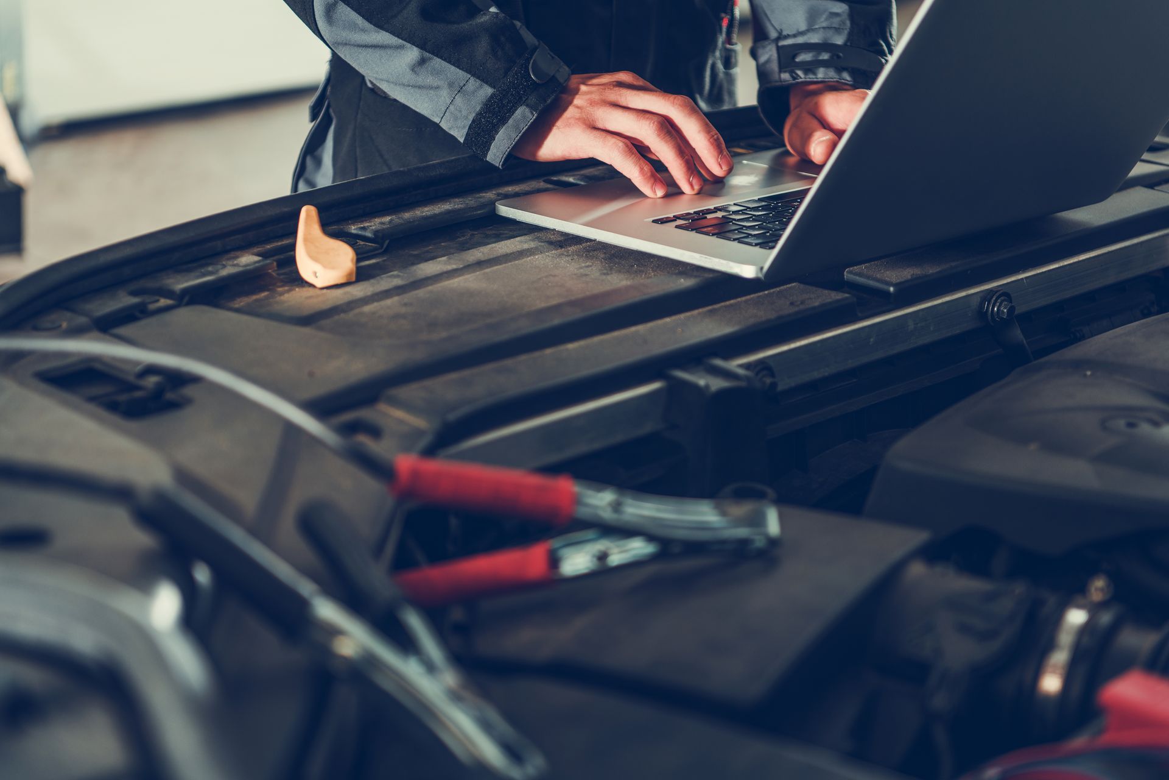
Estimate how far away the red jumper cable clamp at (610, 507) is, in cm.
155.4
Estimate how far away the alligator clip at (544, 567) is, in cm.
155.1
